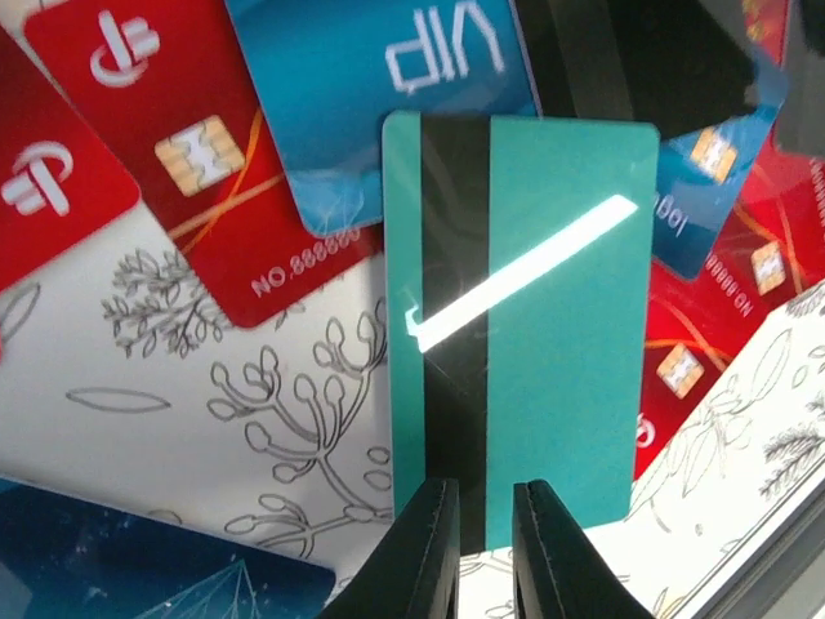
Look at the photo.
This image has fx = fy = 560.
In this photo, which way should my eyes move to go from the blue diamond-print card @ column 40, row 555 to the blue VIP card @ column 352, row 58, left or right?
right
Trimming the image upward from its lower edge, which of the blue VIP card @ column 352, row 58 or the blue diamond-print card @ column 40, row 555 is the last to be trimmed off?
the blue VIP card
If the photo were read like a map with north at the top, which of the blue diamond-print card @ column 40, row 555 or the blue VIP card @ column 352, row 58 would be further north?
the blue VIP card
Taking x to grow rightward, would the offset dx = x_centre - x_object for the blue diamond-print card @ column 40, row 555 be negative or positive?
positive
